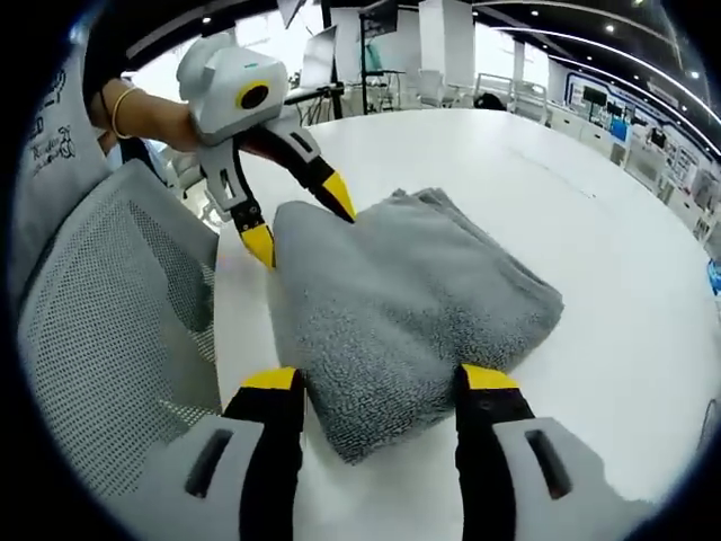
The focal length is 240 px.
(1) From where this photo was taken, how far away is the spot at column 258, row 98?
A. 12.8 cm
B. 24.9 cm
Solution: A. 12.8 cm
(2) From where this photo was taken, how far away is the spot at column 488, row 339?
A. 24.5 cm
B. 11.1 cm
Solution: B. 11.1 cm
(3) From where this photo was taken, how far away is the spot at column 187, row 303?
A. 17.8 cm
B. 3.7 cm
C. 6.2 cm
D. 10.5 cm
Solution: A. 17.8 cm
(4) From where this photo was taken, how far away is the spot at column 420, row 280?
A. 7.8 cm
B. 14.5 cm
C. 4.2 cm
Solution: B. 14.5 cm
(5) From where this photo was taken, how far away is the spot at column 171, row 233?
A. 19.8 cm
B. 6.5 cm
C. 9.4 cm
D. 13.6 cm
Solution: A. 19.8 cm
(6) From where this photo was taken, how far away is the spot at column 228, row 310?
A. 8.3 cm
B. 40.0 cm
C. 18.2 cm
D. 88.0 cm
Solution: C. 18.2 cm
